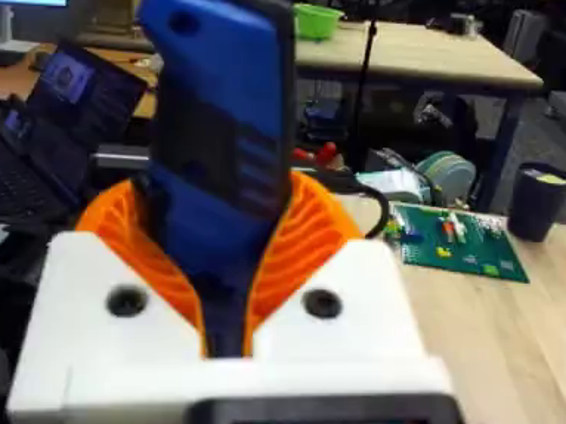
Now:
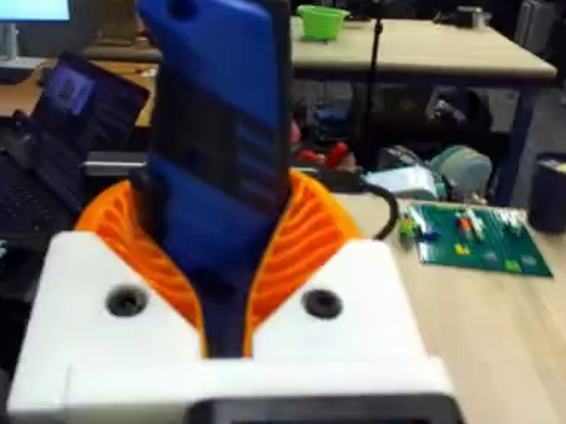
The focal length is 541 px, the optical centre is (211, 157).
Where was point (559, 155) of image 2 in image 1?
[541, 166]
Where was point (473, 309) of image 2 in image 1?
[451, 310]
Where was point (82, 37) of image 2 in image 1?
[76, 22]
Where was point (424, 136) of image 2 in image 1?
[411, 139]
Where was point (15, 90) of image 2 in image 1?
[9, 74]
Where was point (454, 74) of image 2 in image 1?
[443, 80]
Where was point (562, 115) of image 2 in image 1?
[545, 126]
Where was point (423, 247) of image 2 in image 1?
[406, 248]
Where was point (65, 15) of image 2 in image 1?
[62, 0]
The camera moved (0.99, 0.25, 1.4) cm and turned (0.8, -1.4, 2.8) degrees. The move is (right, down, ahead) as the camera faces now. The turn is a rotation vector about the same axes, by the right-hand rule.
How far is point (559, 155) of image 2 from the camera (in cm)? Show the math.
Match in image 1: (541, 166)
Lens distortion: small
Without the rotation = (541, 166) rotated by (-0.8, 1.4, -2.8) degrees = (560, 157)
Shift in y = 157 - 155 = 2 px, too small to triangulate
Estimated depth ≈ 82.3 cm
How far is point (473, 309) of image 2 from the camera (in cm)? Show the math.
Match in image 1: (451, 310)
Lens distortion: small
Without the rotation = (451, 310) rotated by (-0.8, 1.4, -2.8) degrees = (476, 308)
Shift in x = 476 - 473 = 3 px, too small to triangulate
Estimated depth ≈ 65.7 cm
